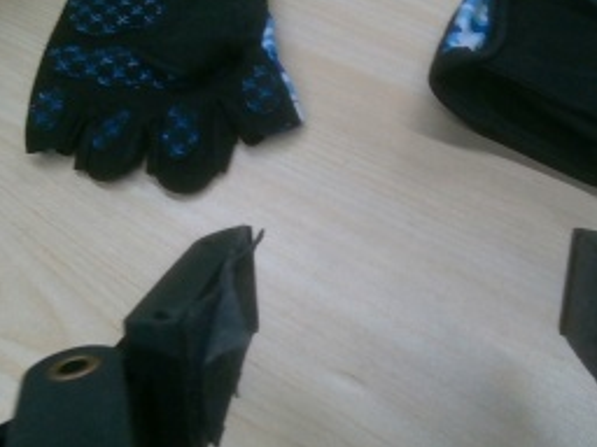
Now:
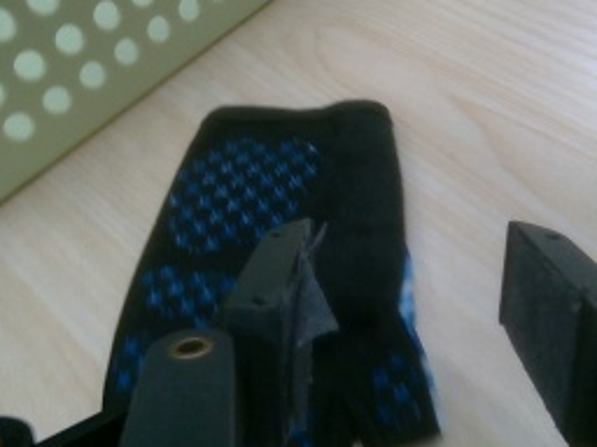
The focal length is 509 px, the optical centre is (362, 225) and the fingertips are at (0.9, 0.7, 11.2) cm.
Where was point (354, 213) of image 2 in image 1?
out of view
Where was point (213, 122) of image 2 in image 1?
out of view
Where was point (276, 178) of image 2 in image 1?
out of view
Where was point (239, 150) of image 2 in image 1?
out of view
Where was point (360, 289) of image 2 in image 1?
[227, 33]
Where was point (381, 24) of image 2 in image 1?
out of view
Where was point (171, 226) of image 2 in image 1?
[72, 19]
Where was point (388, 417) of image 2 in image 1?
[255, 108]
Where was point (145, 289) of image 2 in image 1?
[53, 60]
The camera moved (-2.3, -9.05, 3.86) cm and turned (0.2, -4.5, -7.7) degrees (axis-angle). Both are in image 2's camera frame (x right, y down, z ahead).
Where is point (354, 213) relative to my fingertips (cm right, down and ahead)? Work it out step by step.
Match in image 1: out of view, so can't triangulate
Depth by eye ≈ 16.6 cm
Right of the camera = (x − centre x) × depth / focal length = (354 − 362) × 16.6 / 509 = -0.3 cm
Down from the camera = (y − centre y) × depth / focal length = (213 − 225) × 16.6 / 509 = -0.4 cm
Offset = (right, down, depth) − fingertips = (-0.3, -0.4, 16.6) − (0.9, 0.7, 11.2) = (-1.2, -1.1, 5.4) cm
Would the fingertips close on that exact spot? no
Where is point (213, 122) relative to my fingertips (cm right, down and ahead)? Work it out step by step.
Match in image 1: out of view, so can't triangulate
Depth by eye ≈ 19.3 cm
Right of the camera = (x − centre x) × depth / focal length = (213 − 362) × 19.3 / 509 = -5.6 cm
Down from the camera = (y − centre y) × depth / focal length = (122 − 225) × 19.3 / 509 = -3.9 cm
Offset = (right, down, depth) − fingertips = (-5.6, -3.9, 19.3) − (0.9, 0.7, 11.2) = (-6.5, -4.6, 8.1) cm
Would the fingertips close on that exact spot? no
